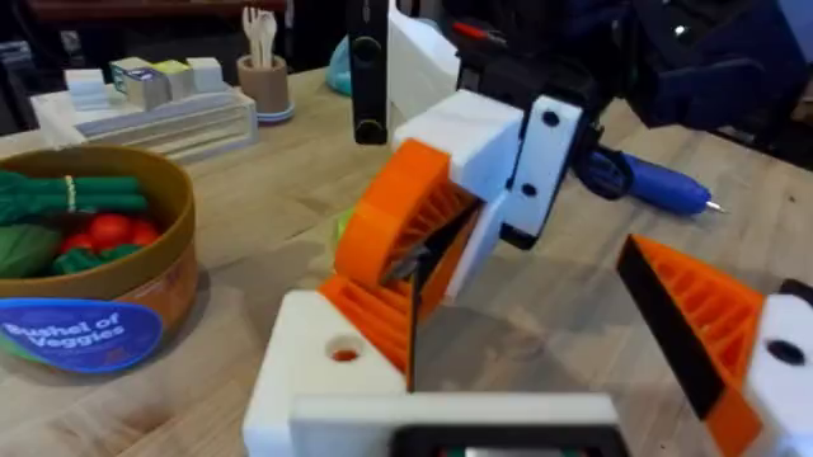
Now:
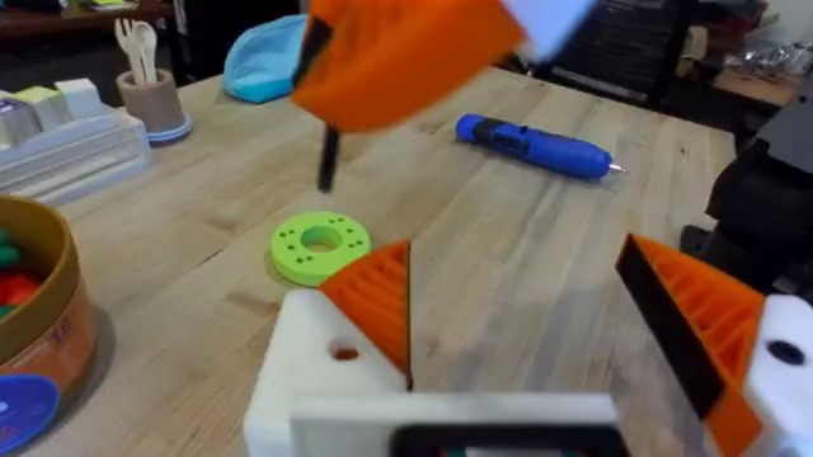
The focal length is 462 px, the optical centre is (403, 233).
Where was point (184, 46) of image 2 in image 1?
[288, 38]
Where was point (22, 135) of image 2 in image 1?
[155, 101]
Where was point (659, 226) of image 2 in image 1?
[757, 273]
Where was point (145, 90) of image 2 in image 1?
[260, 74]
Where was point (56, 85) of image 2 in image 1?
[188, 61]
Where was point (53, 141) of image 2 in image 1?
[179, 110]
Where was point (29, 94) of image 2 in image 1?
[166, 66]
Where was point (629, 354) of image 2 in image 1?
hidden
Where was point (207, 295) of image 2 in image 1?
[293, 267]
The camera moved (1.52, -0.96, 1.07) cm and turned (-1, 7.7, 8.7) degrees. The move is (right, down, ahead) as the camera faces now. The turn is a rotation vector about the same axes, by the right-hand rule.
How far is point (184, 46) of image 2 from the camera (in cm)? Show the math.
In image 1: (288, 38)
Lens distortion: small
With the camera's turn undone = (288, 38) rotated by (1, -7.7, -8.7) degrees = (187, 44)
Parallax in x = 187 - 184 = 3 px, too small to triangulate
Depth ≈ 259.9 cm
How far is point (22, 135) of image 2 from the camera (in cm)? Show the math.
In image 1: (155, 101)
Lens distortion: small
With the camera's turn undone = (155, 101) rotated by (1, -7.7, -8.7) degrees = (47, 128)
Parallax in x = 47 - 22 = 25 px
Pixels from centre = 47 - 403 = -356 px
Depth = (focal length × move right - pixels from centre × move ahead) / parallax = (462 × 1.52 - (-356) × 1.07) / 25 = (702.24 - (-380.92)) / 25 = 1083.16 / 25 = 43.3 cm
